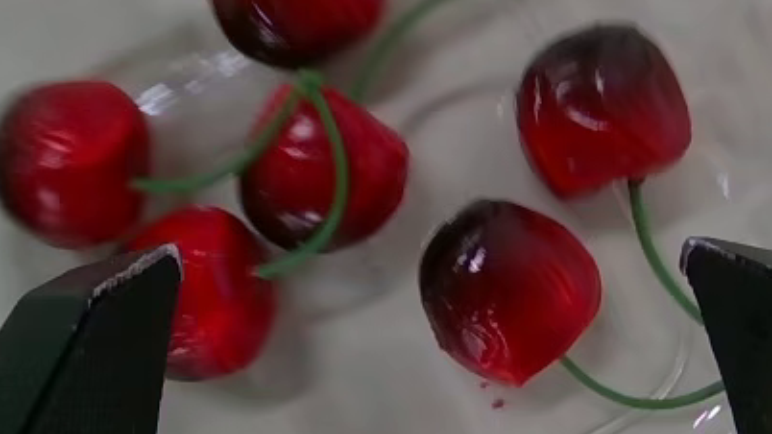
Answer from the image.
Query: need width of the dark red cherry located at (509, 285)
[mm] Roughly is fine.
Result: 31 millimetres
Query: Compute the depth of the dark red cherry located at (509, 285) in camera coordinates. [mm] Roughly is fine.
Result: 128 millimetres
